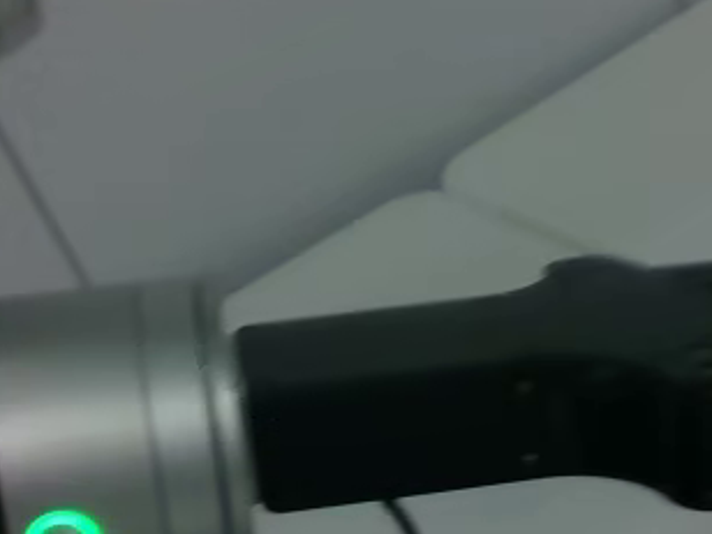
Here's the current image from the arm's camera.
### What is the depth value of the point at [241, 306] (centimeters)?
approx. 72.7 cm

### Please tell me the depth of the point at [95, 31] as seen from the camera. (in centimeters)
approx. 69.1 cm

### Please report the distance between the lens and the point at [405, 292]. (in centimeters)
approx. 68.0 cm

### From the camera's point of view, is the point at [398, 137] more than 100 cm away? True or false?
false

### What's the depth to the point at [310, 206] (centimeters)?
approx. 77.9 cm

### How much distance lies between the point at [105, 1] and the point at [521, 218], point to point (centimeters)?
approx. 22.8 cm

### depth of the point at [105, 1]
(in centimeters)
approx. 68.9 cm

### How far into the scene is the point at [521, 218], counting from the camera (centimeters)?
approx. 70.1 cm

